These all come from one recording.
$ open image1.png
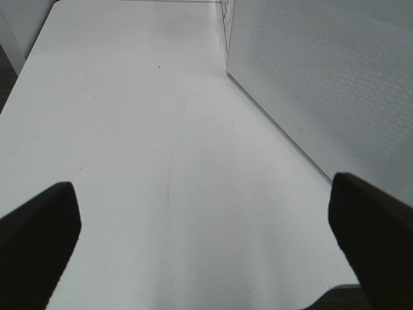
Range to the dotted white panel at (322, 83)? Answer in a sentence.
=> As far as I can tell, the dotted white panel at (322, 83) is 0.355 meters from the camera.
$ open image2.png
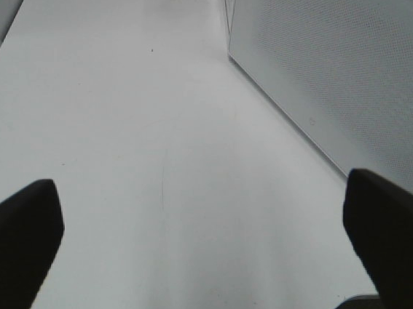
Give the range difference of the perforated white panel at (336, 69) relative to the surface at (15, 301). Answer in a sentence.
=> The distance from the camera to the perforated white panel at (336, 69) exceeds that to the surface at (15, 301) by 0.256 meters.
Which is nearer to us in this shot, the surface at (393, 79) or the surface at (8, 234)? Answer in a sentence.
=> The nearer to the camera, of the surface at (393, 79) and the surface at (8, 234), is the surface at (8, 234).
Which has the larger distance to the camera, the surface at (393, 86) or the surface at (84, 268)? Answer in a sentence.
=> In terms of distance to the camera, between the surface at (393, 86) and the surface at (84, 268) the larger belongs to the surface at (84, 268).
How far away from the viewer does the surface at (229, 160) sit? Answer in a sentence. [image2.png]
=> The range from the camera to the surface at (229, 160) is 0.437 meters.
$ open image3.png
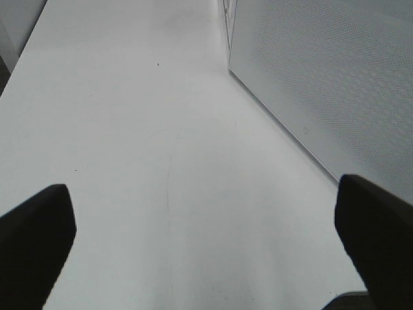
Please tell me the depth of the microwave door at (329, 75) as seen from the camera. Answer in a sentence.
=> The microwave door at (329, 75) appears at a camera distance of 0.348 meters.
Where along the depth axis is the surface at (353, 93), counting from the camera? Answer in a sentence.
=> The surface at (353, 93) lies at roughly 0.331 meters from the camera.
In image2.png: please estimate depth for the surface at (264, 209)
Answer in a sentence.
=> From the lens, the surface at (264, 209) is about 0.403 meters away.
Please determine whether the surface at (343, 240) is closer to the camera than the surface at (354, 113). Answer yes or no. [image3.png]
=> Yes.
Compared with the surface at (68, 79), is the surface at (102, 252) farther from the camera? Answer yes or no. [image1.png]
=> No.
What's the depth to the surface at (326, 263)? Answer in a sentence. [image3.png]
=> The surface at (326, 263) lies at roughly 0.371 meters from the camera.
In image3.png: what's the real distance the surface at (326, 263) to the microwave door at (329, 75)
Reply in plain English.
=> Straight-line distance, the surface at (326, 263) to the microwave door at (329, 75): 0.202 meters.
